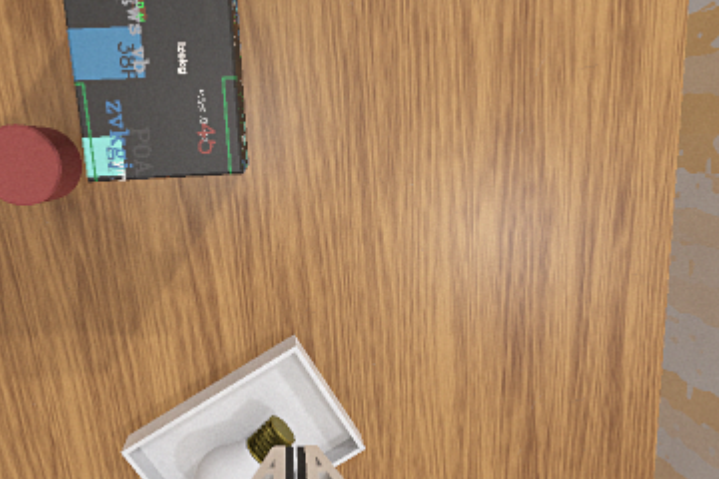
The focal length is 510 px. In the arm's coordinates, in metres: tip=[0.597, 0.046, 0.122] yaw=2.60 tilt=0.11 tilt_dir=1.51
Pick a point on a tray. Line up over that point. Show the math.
Tray: pixel (236, 422)
Spot straight below the gripper: (282, 356)
Gap right in the image ≈ -0.024 m
Gap up in the image ≈ -0.039 m
Image right, in the arm's axes = (cos(yaw), sin(yaw)) = (cos(2.60), sin(2.60)) = (-0.857, 0.516)
Image up, in the arm's axes = (-sin(yaw), cos(yaw)) = (-0.516, -0.857)
Move = gap right × image right + gap up × image up = -0.024 × (-0.857, 0.516) + (-0.039) × (-0.516, -0.857) = (0.041, 0.021) m
Target = tip + move = (0.597, 0.046) + (0.041, 0.021) = (0.638, 0.067) m
Distance to move = √(0.041² + 0.021²) = 0.046 m
Lined up to begin with (within 0.02 m)? 0.046 ≥ 0.02, so no
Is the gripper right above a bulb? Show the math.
Bulb: pixel (236, 466)
Spot straight below the gripper: (282, 356)
Gap right in the image ≈ -0.024 m
Gap up in the image ≈ -0.046 m
Image right, in the arm's axes = (cos(yaw), sin(yaw)) = (cos(2.60), sin(2.60)) = (-0.857, 0.516)
Image up, in the arm's axes = (-sin(yaw), cos(yaw)) = (-0.516, -0.857)
Move = gap right × image right + gap up × image up = -0.024 × (-0.857, 0.516) + (-0.046) × (-0.516, -0.857) = (0.044, 0.027) m
Target = tip + move = (0.597, 0.046) + (0.044, 0.027) = (0.641, 0.073) m
Distance to move = √(0.044² + 0.027²) = 0.052 m
Lined up (within 0.02 m)? 0.052 ≥ 0.02, so no
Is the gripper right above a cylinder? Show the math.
Cylinder: pixel (28, 164)
Spot straight below the gripper: (282, 356)
Gap right in the image ≈ -0.097 m
Gap up in the image ≈ 0.091 m
Image right, in the arm's axes = (cos(yaw), sin(yaw)) = (cos(2.60), sin(2.60)) = (-0.857, 0.516)
Image up, in the arm's axes = (-sin(yaw), cos(yaw)) = (-0.516, -0.857)
Move = gap right × image right + gap up × image up = -0.097 × (-0.857, 0.516) + 0.091 × (-0.516, -0.857) = (0.036, -0.128) m
Target = tip + move = (0.597, 0.046) + (0.036, -0.128) = (0.633, -0.082) m
Distance to move = √(0.036² + (-0.128)²) = 0.133 m
Lined up (within 0.02 m)? 0.133 ≥ 0.02, so no
